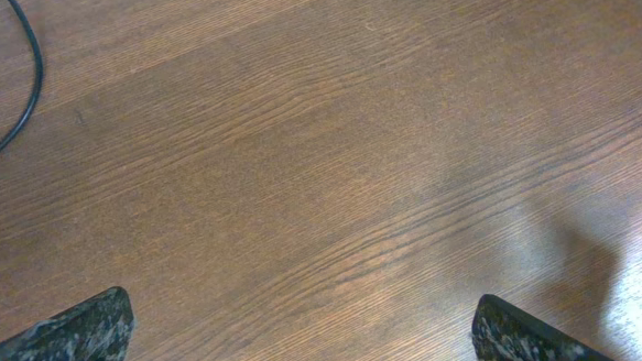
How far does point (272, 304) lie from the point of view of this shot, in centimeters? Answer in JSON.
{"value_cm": 31}
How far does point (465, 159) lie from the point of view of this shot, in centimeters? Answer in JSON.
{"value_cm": 35}
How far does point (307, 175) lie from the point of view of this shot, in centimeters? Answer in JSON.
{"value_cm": 33}
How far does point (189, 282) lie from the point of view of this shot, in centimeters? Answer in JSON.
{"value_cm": 31}
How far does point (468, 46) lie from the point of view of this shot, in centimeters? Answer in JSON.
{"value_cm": 37}
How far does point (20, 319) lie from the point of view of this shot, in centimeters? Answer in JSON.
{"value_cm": 29}
